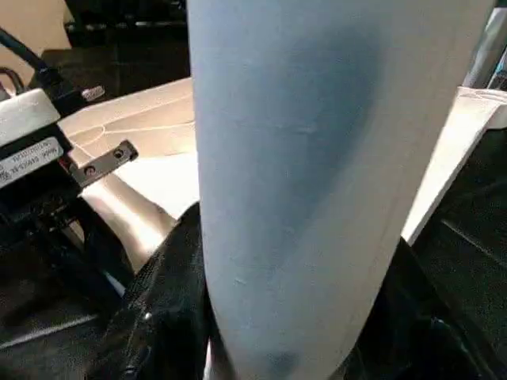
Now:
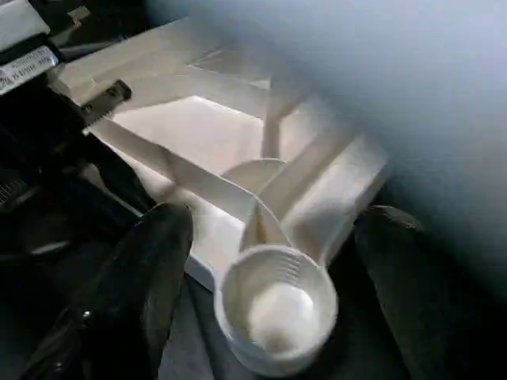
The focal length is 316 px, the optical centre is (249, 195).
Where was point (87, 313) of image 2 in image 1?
on the gripper
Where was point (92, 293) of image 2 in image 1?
on the gripper
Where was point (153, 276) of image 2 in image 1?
on the gripper
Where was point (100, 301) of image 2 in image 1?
on the gripper
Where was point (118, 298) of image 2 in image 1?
on the gripper
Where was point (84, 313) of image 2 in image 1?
on the gripper
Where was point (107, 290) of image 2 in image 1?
on the gripper
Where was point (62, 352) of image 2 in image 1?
on the gripper
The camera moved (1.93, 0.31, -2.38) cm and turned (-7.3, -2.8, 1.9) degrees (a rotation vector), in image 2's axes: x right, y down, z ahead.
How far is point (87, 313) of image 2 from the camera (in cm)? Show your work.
Match in image 1: it moves with the camera, so can't triangulate
Estimated depth ≈ 6.0 cm
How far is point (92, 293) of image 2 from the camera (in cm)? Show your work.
Match in image 1: it moves with the camera, so can't triangulate
Estimated depth ≈ 6.3 cm
